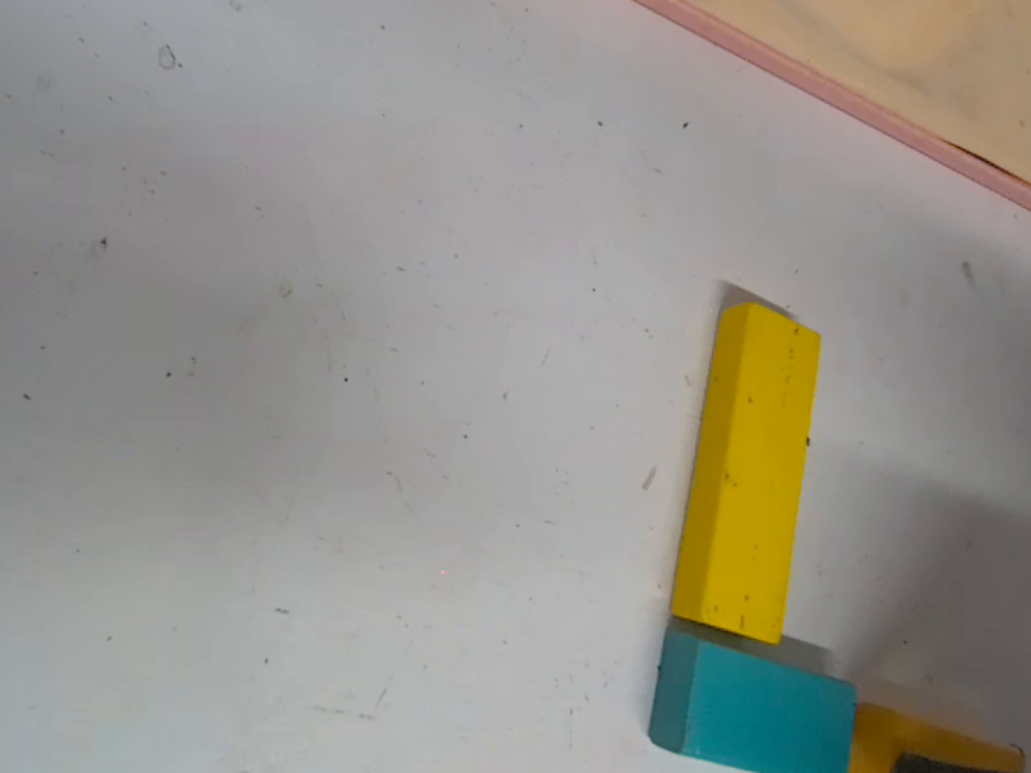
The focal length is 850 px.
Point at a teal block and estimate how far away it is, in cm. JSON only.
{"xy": [756, 714], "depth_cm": 23.5}
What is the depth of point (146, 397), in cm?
19.7
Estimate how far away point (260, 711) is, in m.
0.198
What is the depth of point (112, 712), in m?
0.186
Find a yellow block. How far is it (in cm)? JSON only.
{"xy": [765, 360], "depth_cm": 25.6}
